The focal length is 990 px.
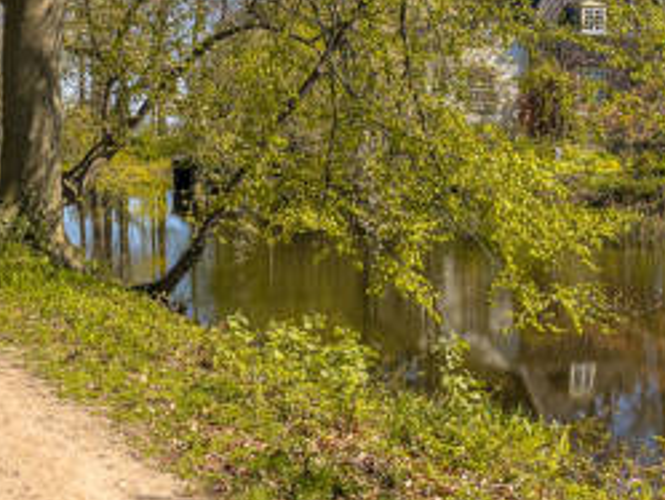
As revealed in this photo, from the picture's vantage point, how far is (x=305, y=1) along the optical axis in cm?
1186

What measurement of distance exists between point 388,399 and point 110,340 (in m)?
2.51

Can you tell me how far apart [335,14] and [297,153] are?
104 inches

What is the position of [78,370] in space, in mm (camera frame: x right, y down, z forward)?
(-2045, 972, 7730)

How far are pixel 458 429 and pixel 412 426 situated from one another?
1.43 ft

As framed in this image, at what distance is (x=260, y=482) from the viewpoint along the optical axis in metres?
6.07

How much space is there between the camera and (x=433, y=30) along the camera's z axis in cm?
1067

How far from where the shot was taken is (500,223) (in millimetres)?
11431

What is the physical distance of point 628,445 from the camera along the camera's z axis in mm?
13152

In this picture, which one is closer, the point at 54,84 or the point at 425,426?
the point at 425,426

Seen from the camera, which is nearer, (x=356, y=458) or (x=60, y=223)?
(x=356, y=458)

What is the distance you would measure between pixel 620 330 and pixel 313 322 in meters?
9.99

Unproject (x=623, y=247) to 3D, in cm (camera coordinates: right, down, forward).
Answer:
(793, -6, 2907)

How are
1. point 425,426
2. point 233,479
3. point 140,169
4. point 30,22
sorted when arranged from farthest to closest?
point 140,169 > point 30,22 > point 425,426 > point 233,479

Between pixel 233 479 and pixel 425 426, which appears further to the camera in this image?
pixel 425 426

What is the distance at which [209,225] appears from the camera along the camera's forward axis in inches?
550

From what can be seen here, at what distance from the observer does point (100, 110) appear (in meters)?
15.8

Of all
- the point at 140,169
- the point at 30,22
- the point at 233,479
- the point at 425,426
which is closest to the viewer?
the point at 233,479

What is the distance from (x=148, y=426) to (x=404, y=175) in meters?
5.63

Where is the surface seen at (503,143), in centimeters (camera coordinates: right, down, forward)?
(199, -127, 1227)

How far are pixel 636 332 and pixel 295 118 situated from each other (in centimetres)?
939

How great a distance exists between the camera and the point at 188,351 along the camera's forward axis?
859cm

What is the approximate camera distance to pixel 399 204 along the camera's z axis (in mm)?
11924
